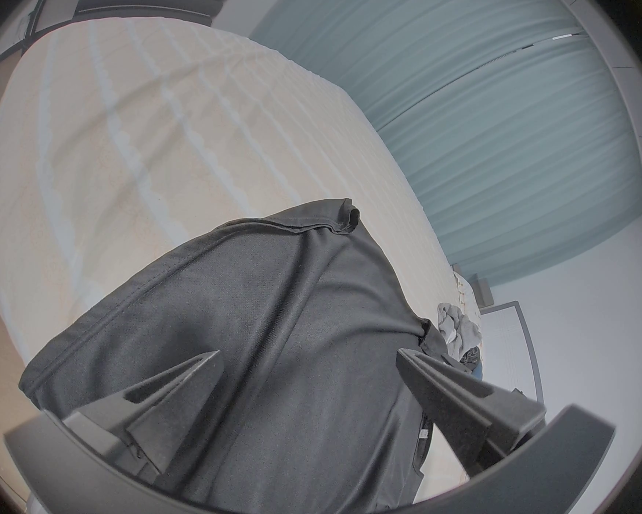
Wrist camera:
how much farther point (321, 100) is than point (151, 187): 39.8 cm
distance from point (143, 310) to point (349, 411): 22.4 cm
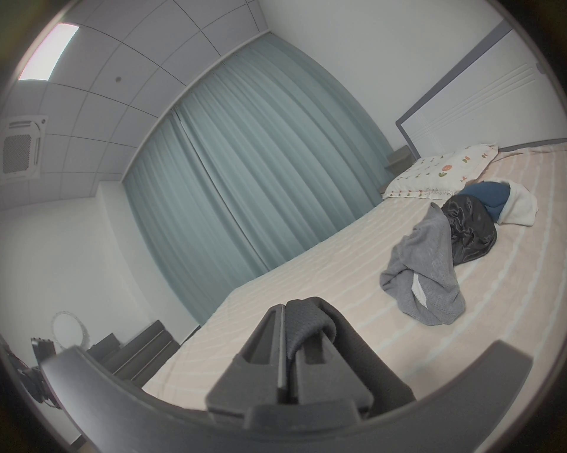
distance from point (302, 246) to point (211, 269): 111.9 cm
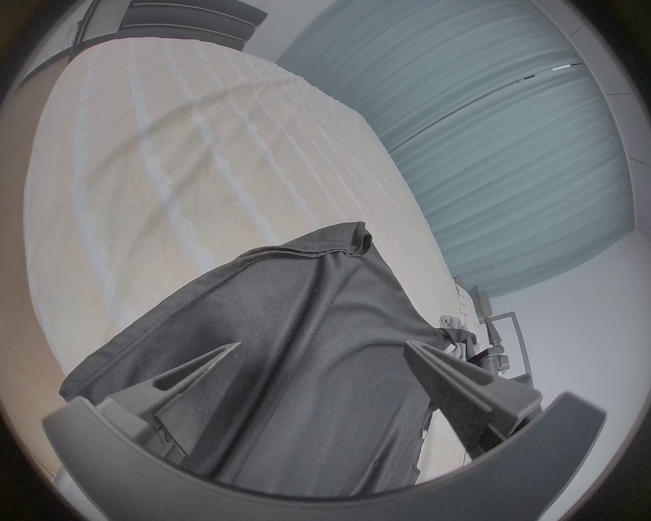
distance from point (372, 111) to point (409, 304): 154.9 cm
